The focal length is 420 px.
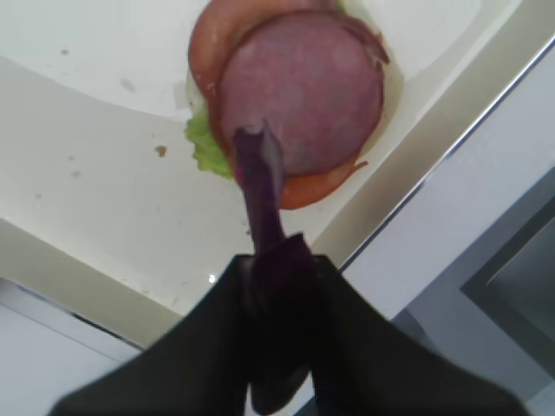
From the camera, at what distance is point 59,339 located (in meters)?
0.244

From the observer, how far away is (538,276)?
1.289 ft

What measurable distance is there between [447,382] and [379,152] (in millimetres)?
154

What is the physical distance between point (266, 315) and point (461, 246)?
0.165 meters

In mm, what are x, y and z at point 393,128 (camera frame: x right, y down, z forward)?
(54, -28, 201)

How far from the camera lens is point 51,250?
217 millimetres

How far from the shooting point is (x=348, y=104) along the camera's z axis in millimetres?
160

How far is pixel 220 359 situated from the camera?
0.225 feet

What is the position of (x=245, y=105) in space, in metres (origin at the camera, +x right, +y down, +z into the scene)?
(-0.012, -0.031, 0.157)

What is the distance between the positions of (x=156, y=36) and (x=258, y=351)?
13.7cm

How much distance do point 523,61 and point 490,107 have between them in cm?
2.1

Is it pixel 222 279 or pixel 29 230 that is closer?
pixel 222 279

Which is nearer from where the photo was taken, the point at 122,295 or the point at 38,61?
the point at 38,61

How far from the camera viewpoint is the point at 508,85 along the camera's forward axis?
0.170 m

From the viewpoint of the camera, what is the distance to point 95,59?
0.602 feet

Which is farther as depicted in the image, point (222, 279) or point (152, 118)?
point (152, 118)

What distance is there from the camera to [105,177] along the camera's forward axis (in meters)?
0.205

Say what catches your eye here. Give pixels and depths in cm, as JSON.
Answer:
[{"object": "tomato slice", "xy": [316, 184], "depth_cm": 18.1}, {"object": "pink meat patty", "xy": [303, 87], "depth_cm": 15.6}, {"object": "cream tray", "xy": [88, 191], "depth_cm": 20.8}]
